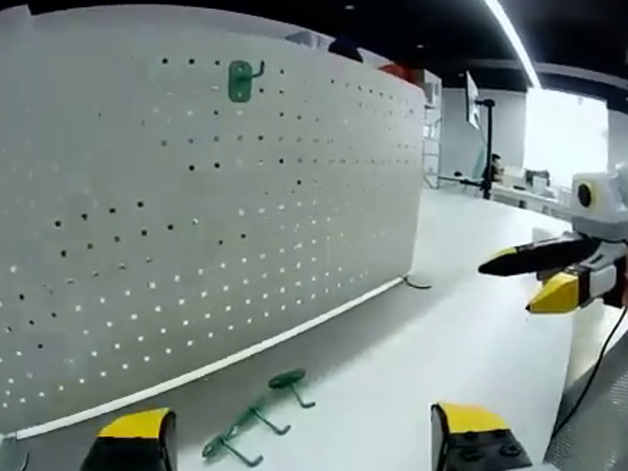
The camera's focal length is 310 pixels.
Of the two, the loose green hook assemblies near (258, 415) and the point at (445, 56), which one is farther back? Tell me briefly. Farther: the point at (445, 56)
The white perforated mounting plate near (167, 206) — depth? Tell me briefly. 25.2 centimetres from the camera.
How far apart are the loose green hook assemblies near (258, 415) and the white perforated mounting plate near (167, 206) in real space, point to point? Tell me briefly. I'd say 21.7 centimetres.
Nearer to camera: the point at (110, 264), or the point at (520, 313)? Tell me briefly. The point at (110, 264), by the look of it.
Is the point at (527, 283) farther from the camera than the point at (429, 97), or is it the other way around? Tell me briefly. The point at (429, 97) is the more distant one.
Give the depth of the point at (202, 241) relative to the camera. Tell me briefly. It's 28.3 centimetres away.
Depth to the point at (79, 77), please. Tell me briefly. Around 16.7 centimetres.
